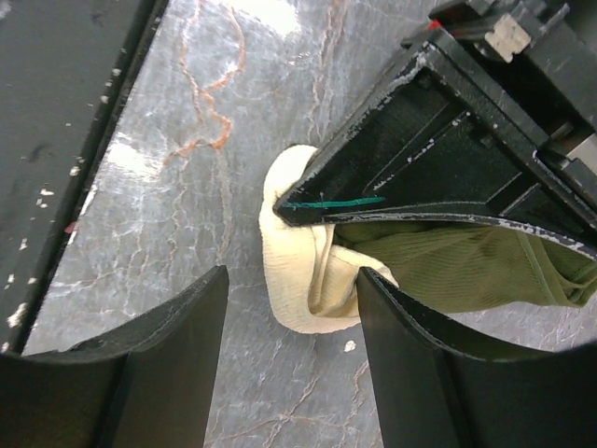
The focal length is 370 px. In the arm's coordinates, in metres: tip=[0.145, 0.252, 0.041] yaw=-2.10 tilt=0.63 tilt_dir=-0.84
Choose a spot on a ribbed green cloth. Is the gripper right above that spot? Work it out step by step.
Ribbed green cloth: pixel (459, 268)
Going straight down, the gripper lands at: (290, 272)
Offset right in the picture ≈ 0.090 m
Offset up in the picture ≈ -0.012 m
Picture right, in the arm's axes = (cos(yaw), sin(yaw)) = (cos(-2.10), sin(-2.10)) = (-0.505, -0.863)
Picture up, in the arm's axes = (-sin(yaw), cos(yaw)) = (0.863, -0.505)
Move = offset right × picture right + offset up × picture up = 0.090 × (-0.505, -0.863) + (-0.012) × (0.863, -0.505) = (-0.056, -0.072) m
Goal = tip + move = (0.145, 0.252) + (-0.056, -0.072) = (0.089, 0.180) m
Distance to move = √((-0.056)² + (-0.072)²) = 0.091 m
Lined up (within 0.02 m)? 0.091 ≥ 0.02, so no
